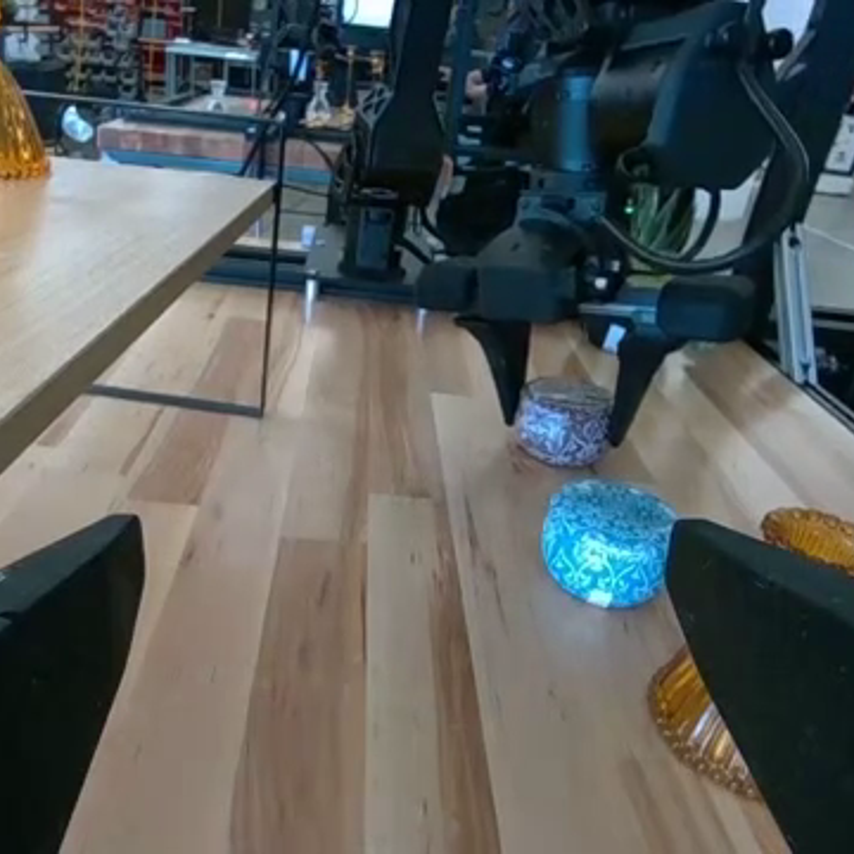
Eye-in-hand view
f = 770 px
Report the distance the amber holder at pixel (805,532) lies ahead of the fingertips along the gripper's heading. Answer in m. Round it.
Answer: 0.14 meters
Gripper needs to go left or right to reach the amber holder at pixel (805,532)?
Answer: right
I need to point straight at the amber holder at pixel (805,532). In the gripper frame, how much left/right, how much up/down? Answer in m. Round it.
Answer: right by 0.15 meters; down by 0.06 meters
